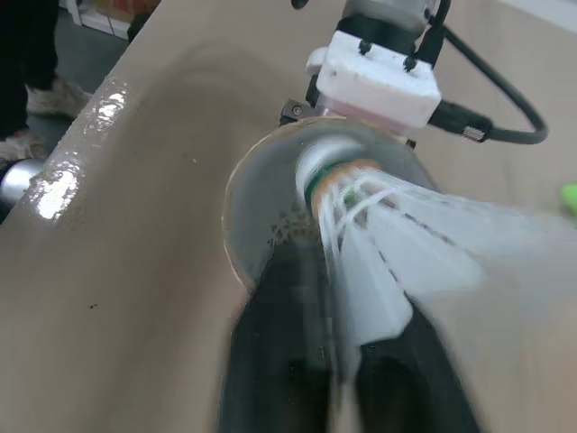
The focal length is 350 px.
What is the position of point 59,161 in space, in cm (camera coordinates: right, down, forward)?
(-15.6, -3.7, 24.0)

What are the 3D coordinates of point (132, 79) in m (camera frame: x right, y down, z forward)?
(-0.128, -0.113, 0.291)

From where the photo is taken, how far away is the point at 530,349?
0.260 m

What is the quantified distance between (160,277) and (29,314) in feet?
0.225

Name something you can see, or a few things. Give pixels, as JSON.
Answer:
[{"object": "shuttlecock", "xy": [387, 226]}]

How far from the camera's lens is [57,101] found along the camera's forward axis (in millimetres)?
1018

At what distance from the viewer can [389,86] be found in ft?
0.432

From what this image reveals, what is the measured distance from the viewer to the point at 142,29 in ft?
1.061

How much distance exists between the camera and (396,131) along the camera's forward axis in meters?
0.142

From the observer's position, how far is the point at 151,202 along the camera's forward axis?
24.1cm

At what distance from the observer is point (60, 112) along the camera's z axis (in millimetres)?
1042

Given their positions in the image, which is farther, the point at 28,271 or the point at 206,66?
the point at 206,66

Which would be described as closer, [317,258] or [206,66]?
[317,258]

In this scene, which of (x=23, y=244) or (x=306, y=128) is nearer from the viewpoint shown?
(x=306, y=128)

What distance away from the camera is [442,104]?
148 millimetres

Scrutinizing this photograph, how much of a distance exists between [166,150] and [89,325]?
0.132 metres

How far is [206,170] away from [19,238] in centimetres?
12.3

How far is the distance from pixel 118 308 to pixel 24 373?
1.98 inches
